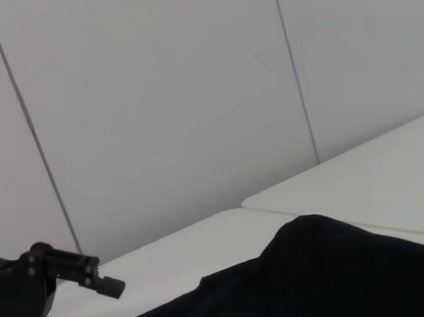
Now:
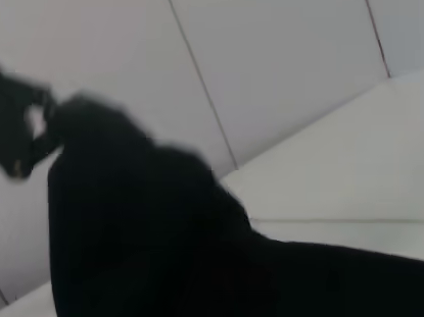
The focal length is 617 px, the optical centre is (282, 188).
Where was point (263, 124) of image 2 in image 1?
[350, 123]
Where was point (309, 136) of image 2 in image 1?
[396, 140]
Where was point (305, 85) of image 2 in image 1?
[398, 87]
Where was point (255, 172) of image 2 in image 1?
[339, 171]
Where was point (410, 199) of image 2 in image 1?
out of view
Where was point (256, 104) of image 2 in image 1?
[346, 102]
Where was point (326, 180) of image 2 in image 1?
[413, 189]
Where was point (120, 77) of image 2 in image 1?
[217, 64]
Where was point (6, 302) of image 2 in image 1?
hidden
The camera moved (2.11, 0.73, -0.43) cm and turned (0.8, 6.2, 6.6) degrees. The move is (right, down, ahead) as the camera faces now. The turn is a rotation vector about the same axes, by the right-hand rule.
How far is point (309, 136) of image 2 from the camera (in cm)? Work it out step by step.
Match in image 1: (396, 140)
Lens distortion: small
Corrected for the turn = (396, 140) rotated by (-0.8, -6.2, -6.6) degrees = (322, 140)
Shift in x = 322 - 309 = 13 px
Pixels from centre = 322 - 282 = 40 px
Depth = (focal length * move right - pixels from centre * move ahead) / shift = (617 * 2.11 - 40 * (-0.43)) / 13 = (1301.87 - (-17.2)) / 13 = 1319.07 / 13 = 101.5 cm
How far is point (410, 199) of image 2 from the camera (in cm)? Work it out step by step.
Match in image 1: out of view, so can't triangulate
Depth by eye: about 58.3 cm
